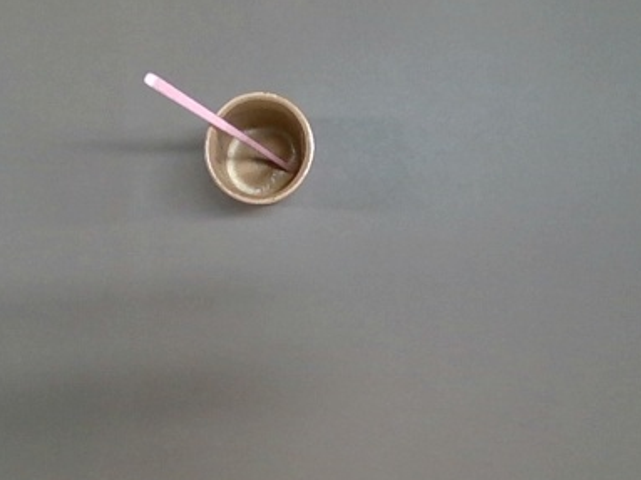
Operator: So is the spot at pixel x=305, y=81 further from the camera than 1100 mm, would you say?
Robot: no
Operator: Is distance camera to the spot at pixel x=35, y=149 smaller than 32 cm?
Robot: no
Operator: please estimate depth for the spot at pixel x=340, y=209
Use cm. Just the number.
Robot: 60.7
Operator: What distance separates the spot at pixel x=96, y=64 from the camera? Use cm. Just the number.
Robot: 58.4
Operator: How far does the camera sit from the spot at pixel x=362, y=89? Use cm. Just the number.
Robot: 60.1
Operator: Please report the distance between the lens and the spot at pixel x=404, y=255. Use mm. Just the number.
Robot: 613
